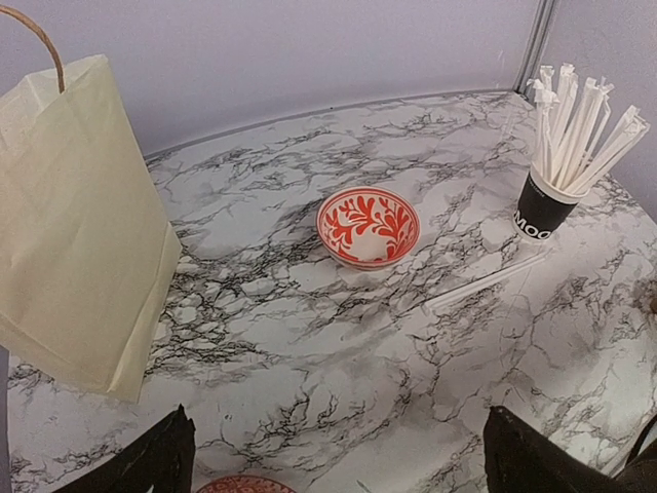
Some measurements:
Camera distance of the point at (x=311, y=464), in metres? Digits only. 0.282
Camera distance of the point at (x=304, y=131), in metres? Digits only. 0.584
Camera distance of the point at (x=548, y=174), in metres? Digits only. 0.358
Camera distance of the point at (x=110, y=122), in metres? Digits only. 0.233
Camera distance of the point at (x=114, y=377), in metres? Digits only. 0.271
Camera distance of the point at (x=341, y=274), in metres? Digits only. 0.409
